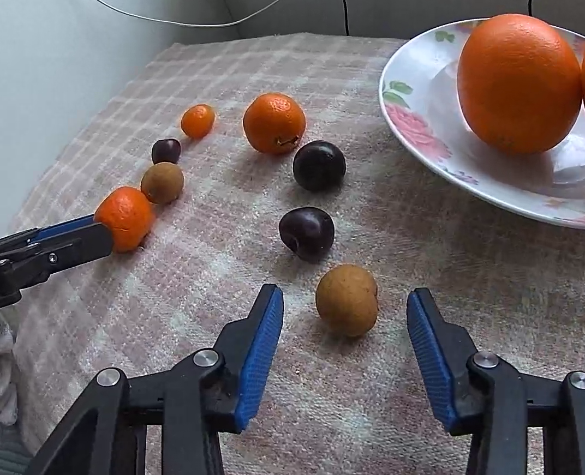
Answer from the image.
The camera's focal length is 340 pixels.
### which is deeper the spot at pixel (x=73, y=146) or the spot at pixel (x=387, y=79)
Seen from the camera, of the spot at pixel (x=73, y=146) and the spot at pixel (x=387, y=79) the further one is the spot at pixel (x=73, y=146).

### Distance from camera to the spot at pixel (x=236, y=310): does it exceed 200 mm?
No.

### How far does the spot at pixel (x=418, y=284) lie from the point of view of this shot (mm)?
The depth at the spot at pixel (x=418, y=284) is 130 mm.

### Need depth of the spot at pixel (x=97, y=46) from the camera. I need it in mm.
The spot at pixel (x=97, y=46) lies at roughly 354 mm from the camera.

